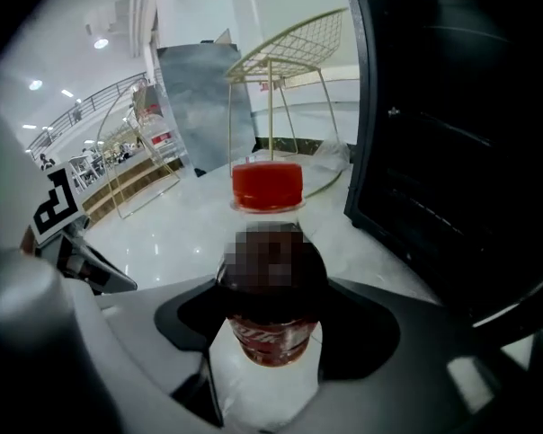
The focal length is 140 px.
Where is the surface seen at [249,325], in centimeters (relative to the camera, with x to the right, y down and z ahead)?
(-1.6, 7.9, 8.4)

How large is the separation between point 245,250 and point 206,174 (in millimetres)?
863

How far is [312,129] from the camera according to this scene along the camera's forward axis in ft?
2.08

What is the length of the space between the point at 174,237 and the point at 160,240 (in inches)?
2.68

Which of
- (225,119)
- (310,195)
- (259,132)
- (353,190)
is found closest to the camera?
(353,190)

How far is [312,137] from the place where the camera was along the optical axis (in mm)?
660

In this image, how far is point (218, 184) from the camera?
0.64m

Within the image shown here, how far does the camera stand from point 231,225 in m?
0.40

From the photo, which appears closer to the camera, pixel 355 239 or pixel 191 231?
pixel 355 239

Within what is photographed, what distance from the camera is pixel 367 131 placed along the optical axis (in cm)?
18.9

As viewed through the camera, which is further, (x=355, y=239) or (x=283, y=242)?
(x=355, y=239)

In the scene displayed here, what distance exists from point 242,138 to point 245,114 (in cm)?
17.5

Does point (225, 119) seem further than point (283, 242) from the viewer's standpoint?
Yes

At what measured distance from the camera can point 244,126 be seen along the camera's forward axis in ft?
2.75

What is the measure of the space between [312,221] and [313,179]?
24.4 centimetres

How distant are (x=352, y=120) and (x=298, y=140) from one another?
34.0 cm

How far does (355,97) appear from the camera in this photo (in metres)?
0.39

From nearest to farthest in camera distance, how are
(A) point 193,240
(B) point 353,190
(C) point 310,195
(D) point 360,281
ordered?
1. (D) point 360,281
2. (B) point 353,190
3. (A) point 193,240
4. (C) point 310,195

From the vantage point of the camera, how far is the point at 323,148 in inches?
21.08

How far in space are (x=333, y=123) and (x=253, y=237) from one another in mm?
637

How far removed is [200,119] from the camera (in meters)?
0.63

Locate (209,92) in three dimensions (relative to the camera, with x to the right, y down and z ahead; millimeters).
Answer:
(-371, -727, 577)

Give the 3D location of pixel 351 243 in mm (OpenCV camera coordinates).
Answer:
(189, 63, 290)
